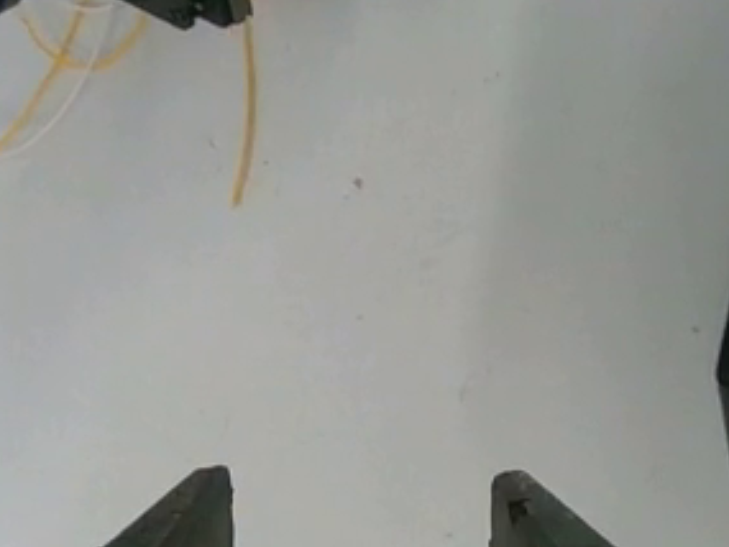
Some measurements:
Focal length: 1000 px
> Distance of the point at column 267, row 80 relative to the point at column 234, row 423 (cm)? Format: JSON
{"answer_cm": 13.0}
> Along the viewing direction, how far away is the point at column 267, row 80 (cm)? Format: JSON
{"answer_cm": 37.2}
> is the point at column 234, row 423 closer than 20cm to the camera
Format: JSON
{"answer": false}
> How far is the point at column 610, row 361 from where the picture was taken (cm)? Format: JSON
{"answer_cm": 30.0}
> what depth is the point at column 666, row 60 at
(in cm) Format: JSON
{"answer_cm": 28.9}
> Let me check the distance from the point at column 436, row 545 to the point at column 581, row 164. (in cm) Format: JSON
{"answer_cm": 13.6}
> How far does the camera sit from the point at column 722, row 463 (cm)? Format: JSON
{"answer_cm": 28.2}
